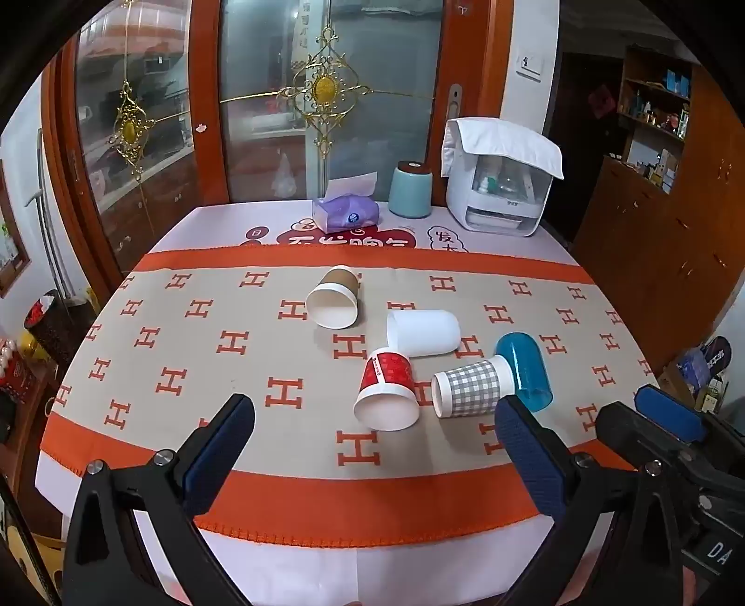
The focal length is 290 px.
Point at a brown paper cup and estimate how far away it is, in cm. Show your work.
Location: (332, 301)
Endpoints: (330, 328), (333, 267)
Size in pixels = √((333 − 330)² + (328 − 267)²) = 61 px
Physical size ≈ 9.3 cm
Distance from the camera = focal length × physical size ÷ size in pixels = 290 × 9.3 ÷ 61 = 44.2 cm
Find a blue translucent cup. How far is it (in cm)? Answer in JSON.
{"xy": [518, 348], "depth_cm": 34.5}
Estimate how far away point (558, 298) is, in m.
0.524
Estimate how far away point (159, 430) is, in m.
0.272
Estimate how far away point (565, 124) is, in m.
2.043
